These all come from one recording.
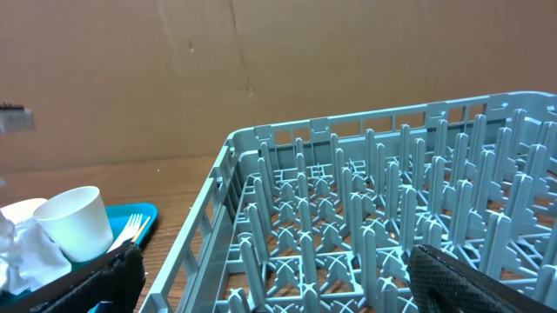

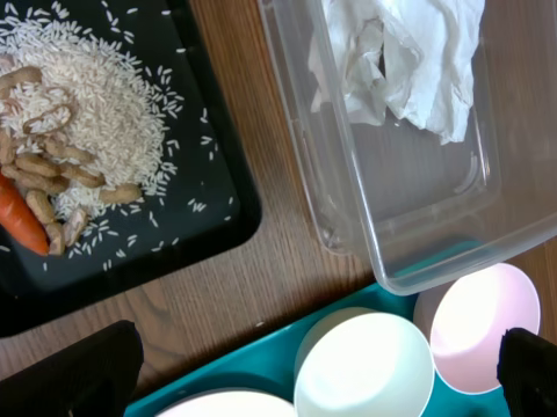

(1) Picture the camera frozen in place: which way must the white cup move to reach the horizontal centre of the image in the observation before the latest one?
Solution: right
